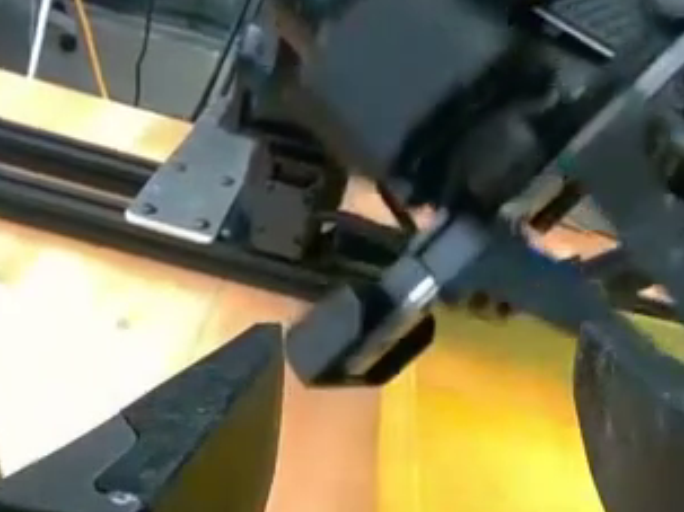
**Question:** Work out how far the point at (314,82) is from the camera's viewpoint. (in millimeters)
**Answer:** 192

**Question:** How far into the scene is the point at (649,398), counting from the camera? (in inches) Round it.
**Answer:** 3

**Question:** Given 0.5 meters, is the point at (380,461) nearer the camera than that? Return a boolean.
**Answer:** True

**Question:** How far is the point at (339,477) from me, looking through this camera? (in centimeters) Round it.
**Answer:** 32

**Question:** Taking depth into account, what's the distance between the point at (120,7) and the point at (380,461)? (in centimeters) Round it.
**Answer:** 291

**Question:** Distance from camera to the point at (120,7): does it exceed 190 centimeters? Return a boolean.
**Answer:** True

